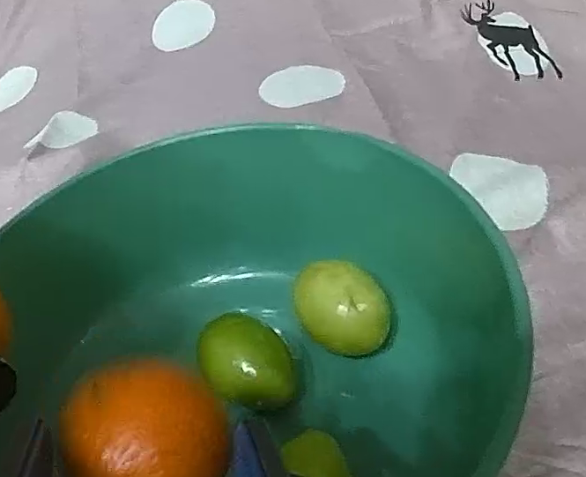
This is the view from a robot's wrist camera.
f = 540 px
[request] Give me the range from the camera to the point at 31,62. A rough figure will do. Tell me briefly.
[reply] It's about 53 cm away.
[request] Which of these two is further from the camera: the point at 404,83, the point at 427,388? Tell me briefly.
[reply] It would be the point at 404,83.
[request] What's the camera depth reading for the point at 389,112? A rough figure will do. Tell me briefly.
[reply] That's 37 cm.
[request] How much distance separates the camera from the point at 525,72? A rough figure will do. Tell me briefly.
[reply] Its depth is about 40 cm.
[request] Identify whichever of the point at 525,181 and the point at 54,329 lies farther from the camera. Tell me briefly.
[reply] The point at 525,181 is more distant.
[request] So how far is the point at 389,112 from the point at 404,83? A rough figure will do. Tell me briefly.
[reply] That's roughly 5 cm.
